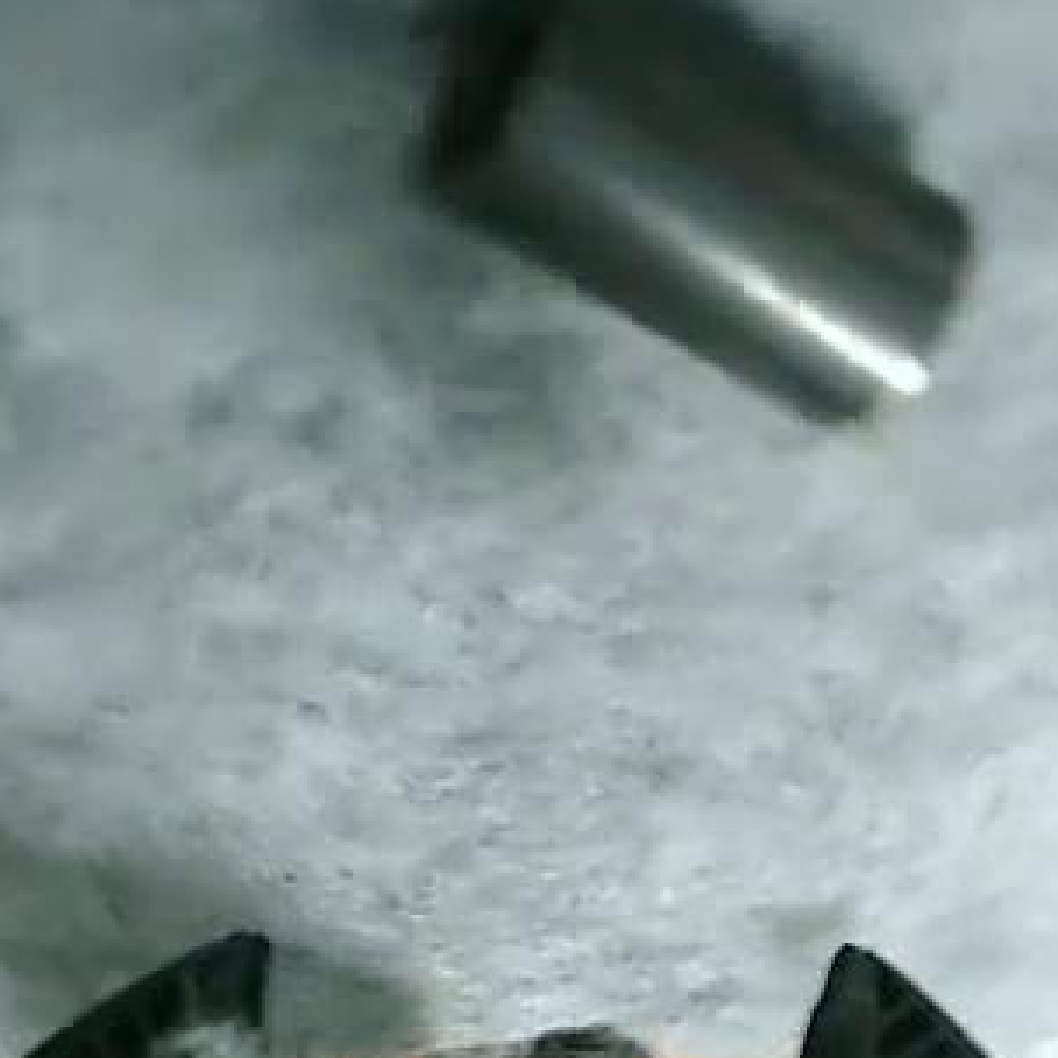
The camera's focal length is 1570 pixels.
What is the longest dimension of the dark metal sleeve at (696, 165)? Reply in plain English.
Maybe 38 millimeters.
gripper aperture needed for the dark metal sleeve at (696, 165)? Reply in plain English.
I'd say 21 millimeters.
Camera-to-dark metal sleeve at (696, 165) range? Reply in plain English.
Close to 97 millimeters.
